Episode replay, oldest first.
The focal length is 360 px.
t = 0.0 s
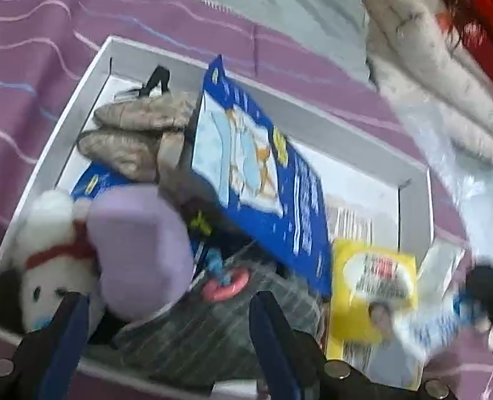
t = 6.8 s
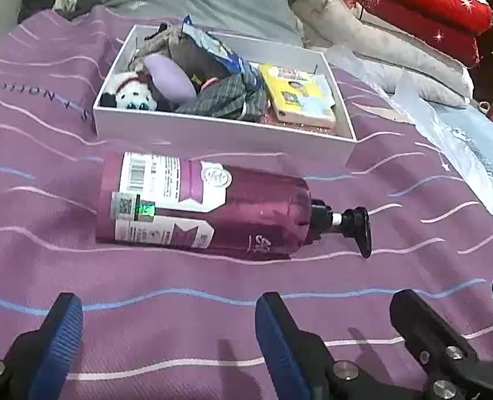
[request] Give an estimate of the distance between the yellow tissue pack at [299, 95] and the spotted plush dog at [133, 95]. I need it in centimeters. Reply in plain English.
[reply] The estimated distance from the spotted plush dog at [133, 95] to the yellow tissue pack at [299, 95] is 17.8 centimetres.
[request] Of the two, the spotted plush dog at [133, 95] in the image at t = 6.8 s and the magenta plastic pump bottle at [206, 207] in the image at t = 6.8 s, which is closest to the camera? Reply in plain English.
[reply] Depth-wise, of the spotted plush dog at [133, 95] in the image at t = 6.8 s and the magenta plastic pump bottle at [206, 207] in the image at t = 6.8 s, the nearer is the magenta plastic pump bottle.
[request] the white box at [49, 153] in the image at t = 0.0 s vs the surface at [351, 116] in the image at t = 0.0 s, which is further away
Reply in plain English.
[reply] Of the white box at [49, 153] in the image at t = 0.0 s and the surface at [351, 116] in the image at t = 0.0 s, the one with the larger depth is the surface at [351, 116] in the image at t = 0.0 s.
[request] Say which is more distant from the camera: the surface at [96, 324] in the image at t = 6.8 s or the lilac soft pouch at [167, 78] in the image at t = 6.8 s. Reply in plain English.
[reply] Out of the surface at [96, 324] in the image at t = 6.8 s and the lilac soft pouch at [167, 78] in the image at t = 6.8 s, the one further from the camera is the lilac soft pouch at [167, 78] in the image at t = 6.8 s.
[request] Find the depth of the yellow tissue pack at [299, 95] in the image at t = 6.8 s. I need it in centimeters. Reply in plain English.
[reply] From where the picture was taken, the yellow tissue pack at [299, 95] in the image at t = 6.8 s is about 38.0 centimetres away.
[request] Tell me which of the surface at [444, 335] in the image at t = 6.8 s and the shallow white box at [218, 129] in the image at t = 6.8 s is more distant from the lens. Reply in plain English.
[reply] Looking at the surface at [444, 335] in the image at t = 6.8 s and the shallow white box at [218, 129] in the image at t = 6.8 s, the one further back is the shallow white box at [218, 129] in the image at t = 6.8 s.
